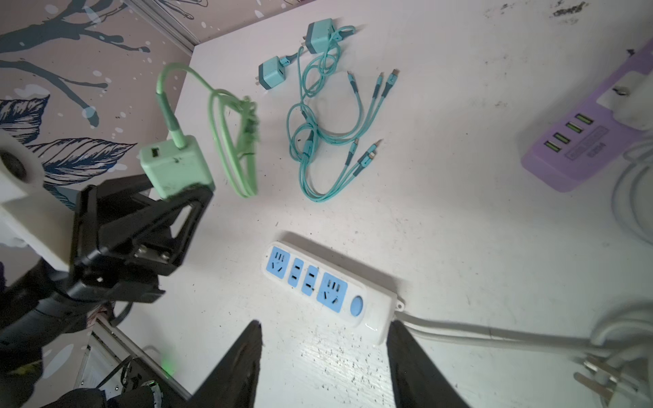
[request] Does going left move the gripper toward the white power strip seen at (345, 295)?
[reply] No.
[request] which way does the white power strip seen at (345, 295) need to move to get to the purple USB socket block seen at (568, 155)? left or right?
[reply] right
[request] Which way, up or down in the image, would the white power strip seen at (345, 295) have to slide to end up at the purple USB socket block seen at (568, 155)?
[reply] up
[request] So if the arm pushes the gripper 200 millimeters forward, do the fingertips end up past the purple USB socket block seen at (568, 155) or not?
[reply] Yes.
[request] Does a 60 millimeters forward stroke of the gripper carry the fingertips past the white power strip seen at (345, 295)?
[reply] No.
